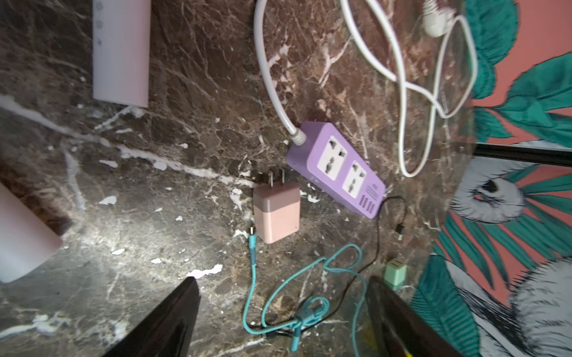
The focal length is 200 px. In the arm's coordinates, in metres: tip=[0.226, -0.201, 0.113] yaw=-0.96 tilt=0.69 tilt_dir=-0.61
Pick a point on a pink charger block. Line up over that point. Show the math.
Pink charger block: pixel (277, 216)
Going straight down, the gripper lands at: (210, 212)
Offset right in the image ≈ 0.049 m
Offset up in the image ≈ -0.007 m
Image right, in the arm's axes = (cos(yaw), sin(yaw)) = (cos(-0.96), sin(-0.96)) = (0.574, -0.819)
Image up, in the arm's axes = (-sin(yaw), cos(yaw)) = (0.819, 0.574)
Move = offset right × image right + offset up × image up = 0.049 × (0.574, -0.819) + (-0.007) × (0.819, 0.574) = (0.022, -0.044) m
Goal = tip + move = (0.226, -0.201) + (0.022, -0.044) = (0.248, -0.245) m
Distance to move = √(0.022² + (-0.044)²) = 0.049 m
Lined up before moving (within 0.02 m)? 0.049 ≥ 0.02, so no
